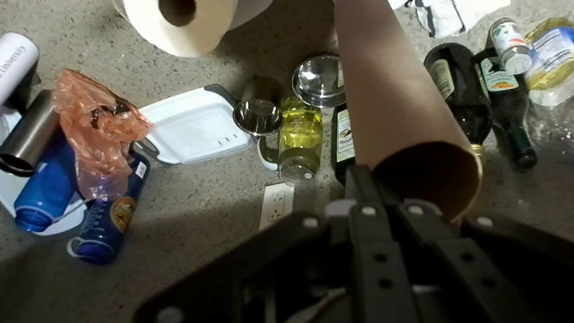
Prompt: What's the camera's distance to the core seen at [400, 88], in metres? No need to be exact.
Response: 0.18 meters.

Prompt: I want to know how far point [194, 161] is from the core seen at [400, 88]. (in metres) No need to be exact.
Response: 0.94 meters.

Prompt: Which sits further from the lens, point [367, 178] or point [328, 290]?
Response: Point [367, 178].

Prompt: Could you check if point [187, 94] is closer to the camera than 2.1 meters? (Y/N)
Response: Y.

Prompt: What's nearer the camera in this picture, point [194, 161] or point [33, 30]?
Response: Point [33, 30].

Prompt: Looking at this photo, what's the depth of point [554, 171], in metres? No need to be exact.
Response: 0.66 meters.

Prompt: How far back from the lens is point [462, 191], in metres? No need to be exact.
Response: 0.18 meters.

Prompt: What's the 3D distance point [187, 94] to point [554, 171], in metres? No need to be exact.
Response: 0.71 meters.

